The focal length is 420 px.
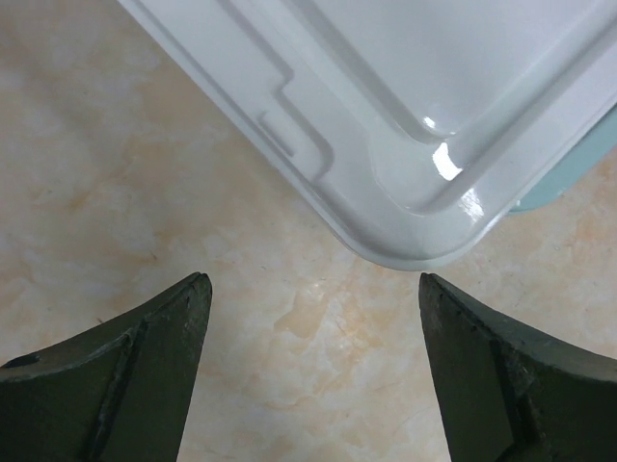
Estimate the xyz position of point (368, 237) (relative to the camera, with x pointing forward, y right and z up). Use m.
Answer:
(0.138, 0.020, -0.002)

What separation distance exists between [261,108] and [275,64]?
1.4 cm

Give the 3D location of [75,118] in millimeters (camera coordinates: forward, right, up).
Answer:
(267, -149, 72)

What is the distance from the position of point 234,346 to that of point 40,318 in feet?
0.420

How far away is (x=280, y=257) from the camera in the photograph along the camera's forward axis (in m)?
0.291

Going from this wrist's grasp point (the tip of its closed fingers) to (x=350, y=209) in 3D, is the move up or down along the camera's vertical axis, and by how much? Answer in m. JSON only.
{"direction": "up", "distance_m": 0.026}

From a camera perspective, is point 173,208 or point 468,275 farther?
point 468,275

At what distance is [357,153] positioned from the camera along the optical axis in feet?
0.439

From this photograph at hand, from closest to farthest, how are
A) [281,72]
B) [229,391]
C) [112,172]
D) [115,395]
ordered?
[115,395]
[281,72]
[112,172]
[229,391]

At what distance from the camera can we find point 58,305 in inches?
10.79

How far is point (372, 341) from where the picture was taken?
30.4 centimetres

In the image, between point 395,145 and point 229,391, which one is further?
point 229,391

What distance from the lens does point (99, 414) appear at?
74 mm

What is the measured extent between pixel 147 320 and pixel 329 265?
0.205 metres

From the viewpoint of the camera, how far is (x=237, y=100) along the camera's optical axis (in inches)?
5.00

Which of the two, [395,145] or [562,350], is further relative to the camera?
[395,145]

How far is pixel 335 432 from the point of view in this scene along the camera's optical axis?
30.6 cm

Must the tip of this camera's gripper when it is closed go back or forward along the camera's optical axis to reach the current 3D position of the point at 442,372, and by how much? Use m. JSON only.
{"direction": "back", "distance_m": 0.024}

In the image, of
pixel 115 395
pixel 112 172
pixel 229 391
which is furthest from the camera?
pixel 229 391

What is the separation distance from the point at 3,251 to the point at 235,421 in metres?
0.191

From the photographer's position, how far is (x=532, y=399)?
72mm

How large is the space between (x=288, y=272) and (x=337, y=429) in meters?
0.124

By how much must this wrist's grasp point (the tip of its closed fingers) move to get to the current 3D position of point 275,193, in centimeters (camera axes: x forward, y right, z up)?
(13.8, -2.5, 4.5)

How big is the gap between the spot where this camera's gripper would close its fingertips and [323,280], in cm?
14.8

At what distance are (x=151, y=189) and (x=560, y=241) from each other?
0.304 metres

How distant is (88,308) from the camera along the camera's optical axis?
0.908ft

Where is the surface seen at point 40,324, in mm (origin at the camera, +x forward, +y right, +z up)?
(274, -177, -62)
